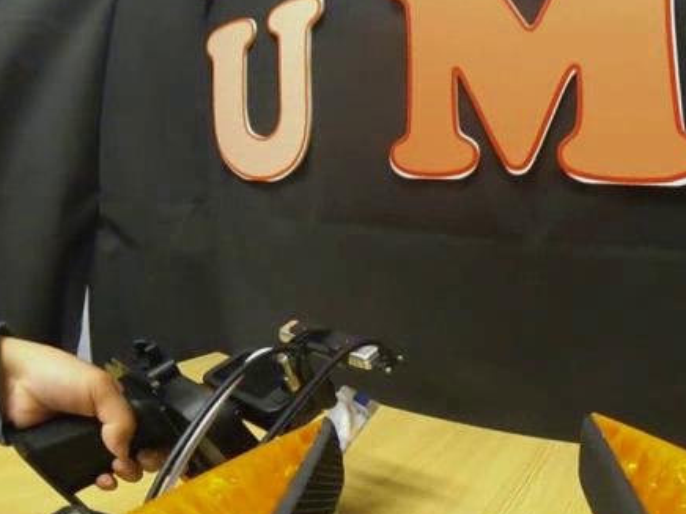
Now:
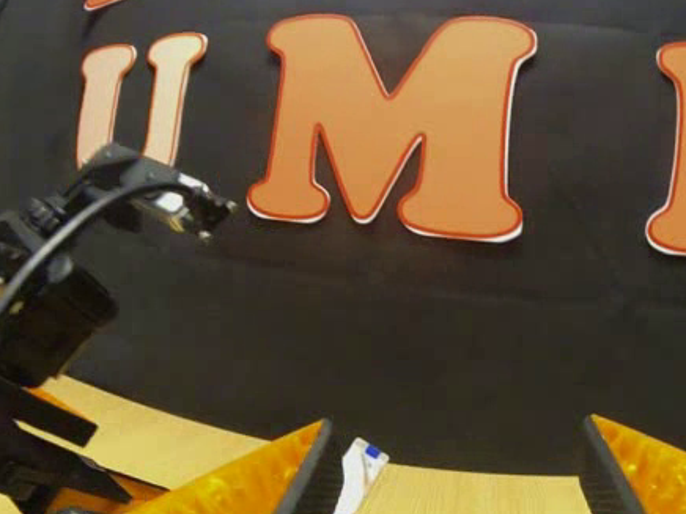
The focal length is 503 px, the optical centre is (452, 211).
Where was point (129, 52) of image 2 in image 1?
[249, 25]
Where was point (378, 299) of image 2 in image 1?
[547, 262]
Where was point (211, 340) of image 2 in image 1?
[369, 313]
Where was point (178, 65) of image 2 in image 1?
[299, 29]
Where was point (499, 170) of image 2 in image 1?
[671, 99]
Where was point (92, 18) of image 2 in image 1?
out of view
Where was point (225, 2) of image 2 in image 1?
out of view
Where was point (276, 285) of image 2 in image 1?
[433, 251]
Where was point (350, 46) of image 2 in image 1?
out of view
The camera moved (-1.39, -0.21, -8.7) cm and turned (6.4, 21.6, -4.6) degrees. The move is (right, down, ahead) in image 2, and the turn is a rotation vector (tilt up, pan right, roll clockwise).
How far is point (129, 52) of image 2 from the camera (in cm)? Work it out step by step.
Match in image 1: (249, 25)
Lens distortion: too large to triangulate
Depth ≈ 67.8 cm
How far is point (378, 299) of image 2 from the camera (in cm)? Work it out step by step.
Match in image 1: (547, 262)
Lens distortion: too large to triangulate
Depth ≈ 60.5 cm
